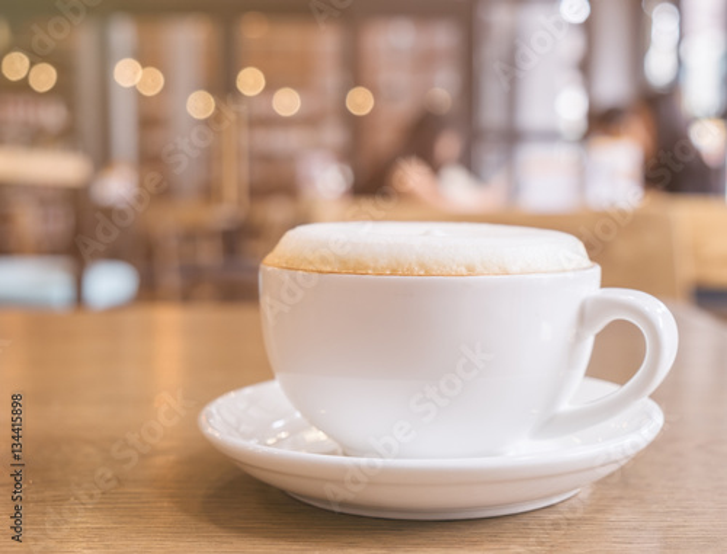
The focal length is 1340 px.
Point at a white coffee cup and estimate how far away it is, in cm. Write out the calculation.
Pixel: (450, 356)
Endpoints: (269, 356), (673, 356)
Apparent size = 673 - 269 = 404 px
Actual size ≈ 13.5 cm
Distance = focal length · actual size / apparent size = 1340 · 13.5 / 404 = 44.8 cm
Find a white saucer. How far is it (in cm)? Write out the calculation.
Pixel: (418, 483)
Endpoints: (208, 439), (631, 457)
Apparent size = √((631 - 208)² + (457 - 439)²) = 423 px
Actual size ≈ 13.2 cm
Distance = focal length · actual size / apparent size = 1340 · 13.2 / 423 = 41.8 cm
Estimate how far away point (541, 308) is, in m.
0.44
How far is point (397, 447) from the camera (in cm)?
45.7
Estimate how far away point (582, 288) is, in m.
0.45
